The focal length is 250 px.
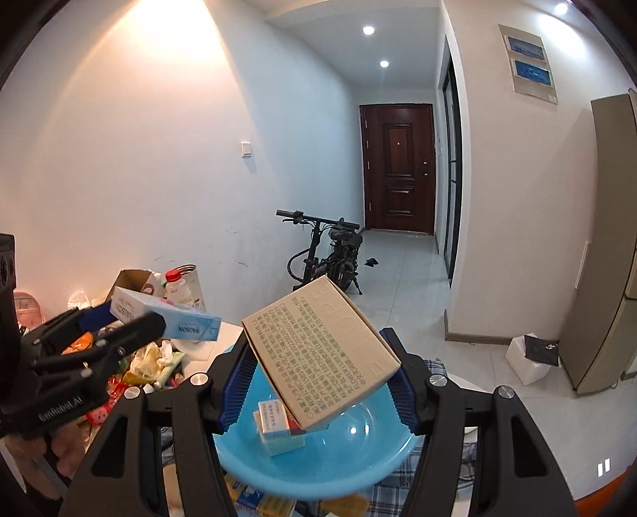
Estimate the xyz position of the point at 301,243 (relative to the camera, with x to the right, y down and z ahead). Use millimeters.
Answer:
(-145, -210, 2041)

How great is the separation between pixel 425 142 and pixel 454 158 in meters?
1.245

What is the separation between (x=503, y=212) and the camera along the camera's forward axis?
1039 mm

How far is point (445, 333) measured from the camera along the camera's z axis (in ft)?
4.977

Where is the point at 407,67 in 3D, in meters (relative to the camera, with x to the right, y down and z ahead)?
(1.090, -2.467, 2.079)

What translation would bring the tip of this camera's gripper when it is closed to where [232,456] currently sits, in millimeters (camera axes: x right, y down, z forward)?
(-92, 164, 61)

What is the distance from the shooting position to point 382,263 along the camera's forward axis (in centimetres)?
280.3

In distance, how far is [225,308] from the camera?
1289mm

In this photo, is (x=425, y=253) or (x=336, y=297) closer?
(x=336, y=297)

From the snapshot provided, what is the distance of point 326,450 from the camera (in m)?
0.291

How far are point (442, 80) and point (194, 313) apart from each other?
2982 millimetres

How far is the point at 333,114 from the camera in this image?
7.719ft

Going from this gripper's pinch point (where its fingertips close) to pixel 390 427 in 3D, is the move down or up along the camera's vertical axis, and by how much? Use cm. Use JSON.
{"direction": "down", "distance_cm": 18.9}

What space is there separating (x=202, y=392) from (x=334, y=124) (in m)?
2.888

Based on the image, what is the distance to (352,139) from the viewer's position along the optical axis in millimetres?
3057

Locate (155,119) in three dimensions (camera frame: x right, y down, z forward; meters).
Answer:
(-0.666, -0.609, 0.689)

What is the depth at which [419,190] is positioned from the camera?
345.4 cm

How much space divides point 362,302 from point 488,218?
124.0 cm

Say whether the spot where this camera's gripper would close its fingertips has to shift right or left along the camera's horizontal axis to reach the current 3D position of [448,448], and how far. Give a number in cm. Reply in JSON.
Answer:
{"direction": "right", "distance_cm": 3.0}

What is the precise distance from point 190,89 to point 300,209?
1.298 m

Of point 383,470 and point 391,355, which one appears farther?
point 383,470

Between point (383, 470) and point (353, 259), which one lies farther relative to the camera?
point (353, 259)

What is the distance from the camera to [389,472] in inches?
6.61

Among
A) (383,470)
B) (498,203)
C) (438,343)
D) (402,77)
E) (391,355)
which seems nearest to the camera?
(391,355)

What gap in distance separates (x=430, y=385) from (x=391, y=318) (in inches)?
73.10

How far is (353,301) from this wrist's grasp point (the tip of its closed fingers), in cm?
197.9

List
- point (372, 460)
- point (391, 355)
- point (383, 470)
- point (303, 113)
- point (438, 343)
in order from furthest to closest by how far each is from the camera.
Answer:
point (303, 113) > point (438, 343) > point (372, 460) > point (383, 470) > point (391, 355)
